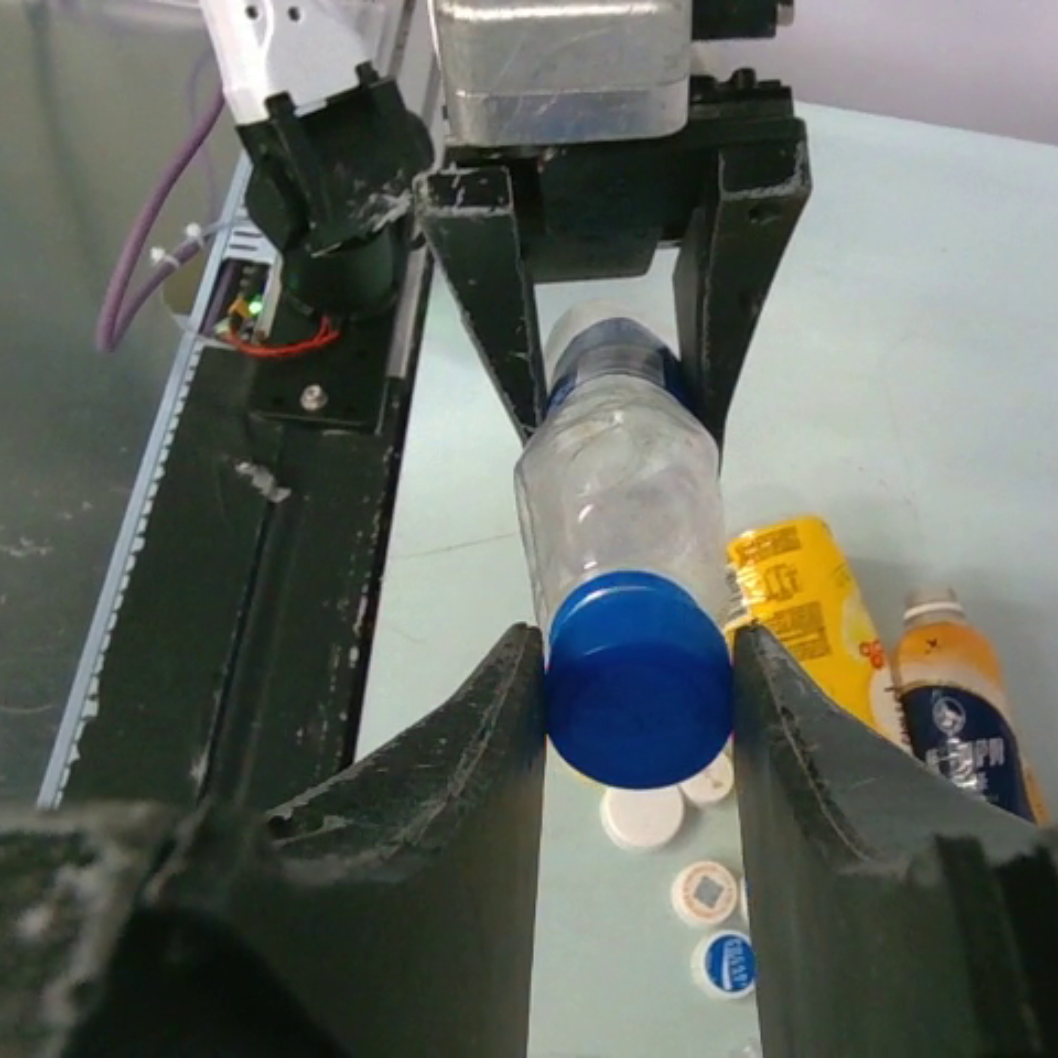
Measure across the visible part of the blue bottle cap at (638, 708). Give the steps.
True size: about 3.2 cm
Endpoints: (638, 571), (638, 787)
Size in pixels = 787 - 571 = 216 px
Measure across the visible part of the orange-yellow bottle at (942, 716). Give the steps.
True size: about 5.0 cm
Endpoints: (904, 728), (1004, 698)
Size in pixels = sqrt((1004 - 904)^2 + (728 - 698)^2) = 104 px
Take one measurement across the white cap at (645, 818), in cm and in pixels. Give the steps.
True size: about 3.9 cm
Endpoints: (602, 821), (682, 817)
Size in pixels = sqrt((682 - 602)^2 + (821 - 817)^2) = 80 px
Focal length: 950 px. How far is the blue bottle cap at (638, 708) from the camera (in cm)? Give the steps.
Depth = focal length * true size / size in pixels = 950 * 3.2 / 216 = 14.1 cm
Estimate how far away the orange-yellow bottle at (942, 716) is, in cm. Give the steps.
Depth = focal length * true size / size in pixels = 950 * 5.0 / 104 = 45.7 cm
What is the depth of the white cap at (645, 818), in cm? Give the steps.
Depth = focal length * true size / size in pixels = 950 * 3.9 / 80 = 46.3 cm
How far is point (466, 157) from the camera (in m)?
0.209
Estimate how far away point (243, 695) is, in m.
0.461
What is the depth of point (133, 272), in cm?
56.7
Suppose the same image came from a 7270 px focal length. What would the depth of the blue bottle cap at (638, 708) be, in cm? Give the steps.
Depth = focal length * true size / size in pixels = 7270 * 3.2 / 216 = 107.7 cm
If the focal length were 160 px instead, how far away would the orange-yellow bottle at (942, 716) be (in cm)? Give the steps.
Depth = focal length * true size / size in pixels = 160 * 5.0 / 104 = 7.7 cm
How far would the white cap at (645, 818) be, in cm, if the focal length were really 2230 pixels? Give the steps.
Depth = focal length * true size / size in pixels = 2230 * 3.9 / 80 = 108.7 cm
